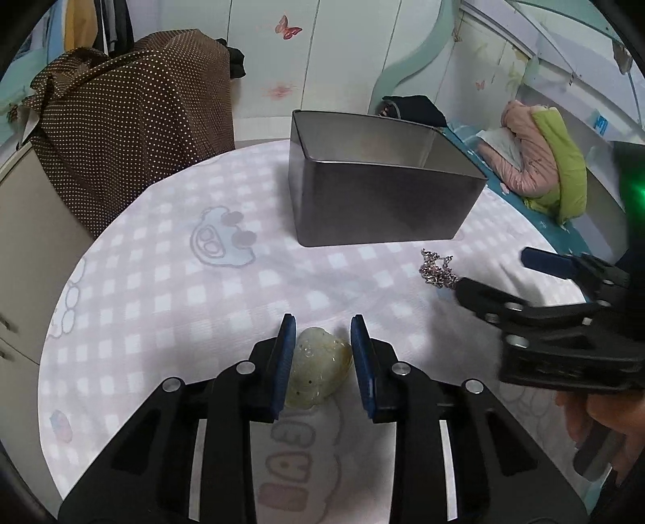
Depth comparison between point (x=160, y=321) and point (x=363, y=374): which is farther?
point (x=160, y=321)
Point to the pale green stone.
(x=319, y=371)
In this picture, how far from the camera is point (x=316, y=310)? Give it in m. No need to be exact.
0.14 metres
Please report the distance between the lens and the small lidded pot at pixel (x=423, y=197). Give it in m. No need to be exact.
no small lidded pot visible
